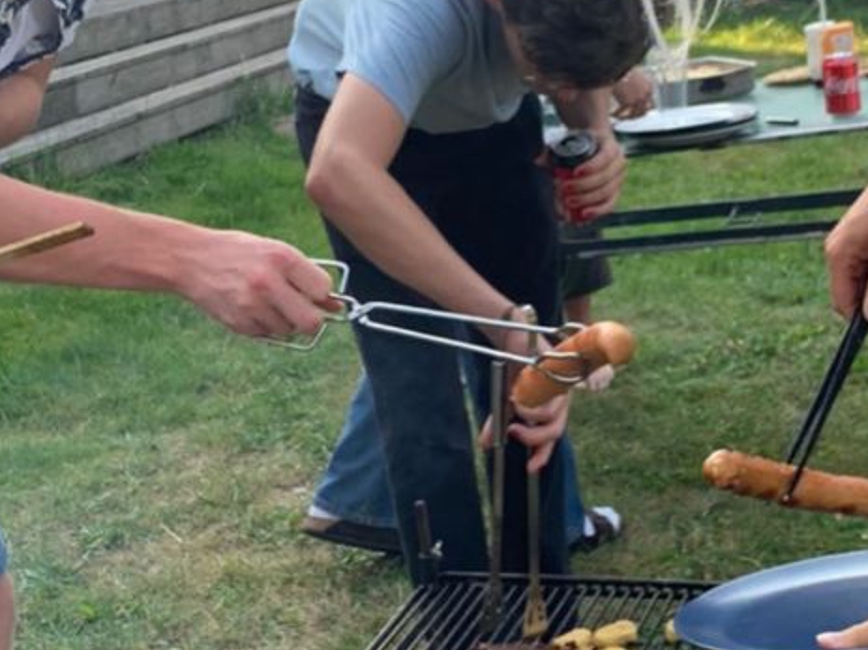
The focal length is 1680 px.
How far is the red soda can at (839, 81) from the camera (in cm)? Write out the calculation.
Edge pixels: (839, 52), (843, 118)
True size ≈ 19.8 cm
Apparent size = √((843 - 839)² + (118 - 52)²) = 66 px
Depth = focal length × true size / apparent size = 1680 × 19.8 / 66 = 504.0 cm
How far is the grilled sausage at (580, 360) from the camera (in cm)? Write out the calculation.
Edge pixels: (511, 392), (632, 334)
True size ≈ 19.8 cm
Apparent size = √((632 - 511)² + (392 - 334)²) = 134 px
Depth = focal length × true size / apparent size = 1680 × 19.8 / 134 = 248.2 cm
